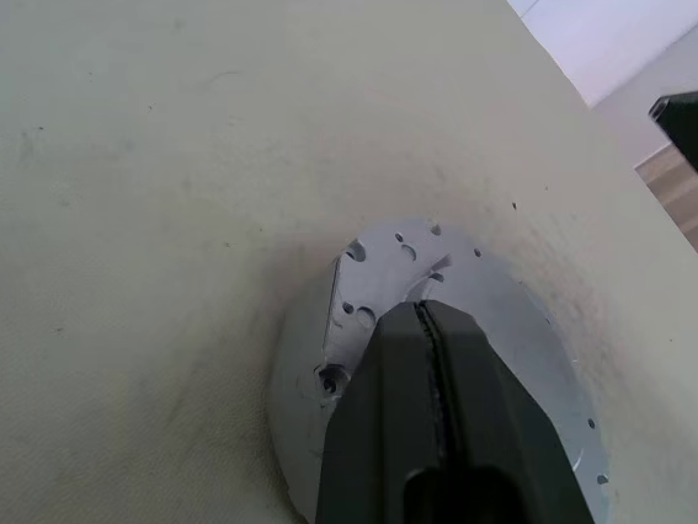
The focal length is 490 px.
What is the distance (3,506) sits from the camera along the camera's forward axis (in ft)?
0.25

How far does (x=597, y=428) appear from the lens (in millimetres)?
125

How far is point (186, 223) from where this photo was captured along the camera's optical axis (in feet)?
0.41

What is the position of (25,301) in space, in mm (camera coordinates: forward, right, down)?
(94, -62, 8)

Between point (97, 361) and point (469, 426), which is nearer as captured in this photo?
point (469, 426)

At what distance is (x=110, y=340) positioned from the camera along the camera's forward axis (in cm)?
10.0

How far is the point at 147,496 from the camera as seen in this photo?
8.9cm

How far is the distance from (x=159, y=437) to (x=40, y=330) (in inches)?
1.19

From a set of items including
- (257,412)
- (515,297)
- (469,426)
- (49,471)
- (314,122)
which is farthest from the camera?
(314,122)

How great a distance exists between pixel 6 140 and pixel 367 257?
84 mm

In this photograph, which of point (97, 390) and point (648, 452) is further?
point (648, 452)

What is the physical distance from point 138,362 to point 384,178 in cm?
11.6

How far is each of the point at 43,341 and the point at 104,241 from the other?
26mm

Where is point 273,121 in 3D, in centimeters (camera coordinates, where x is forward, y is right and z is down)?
(16.6, -2.5, -4.8)

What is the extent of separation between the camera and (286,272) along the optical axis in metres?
0.14

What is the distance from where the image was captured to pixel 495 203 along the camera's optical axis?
23.5 centimetres

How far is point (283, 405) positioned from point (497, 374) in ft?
0.14

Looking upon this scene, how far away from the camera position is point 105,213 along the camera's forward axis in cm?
11.3

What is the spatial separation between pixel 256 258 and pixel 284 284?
0.033 feet

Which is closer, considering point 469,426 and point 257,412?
point 469,426

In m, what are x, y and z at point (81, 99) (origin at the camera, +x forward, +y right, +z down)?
(0.127, -0.068, -0.042)

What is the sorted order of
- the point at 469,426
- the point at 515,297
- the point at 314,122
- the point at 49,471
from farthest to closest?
the point at 314,122 → the point at 515,297 → the point at 49,471 → the point at 469,426

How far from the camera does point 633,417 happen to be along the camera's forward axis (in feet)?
0.71
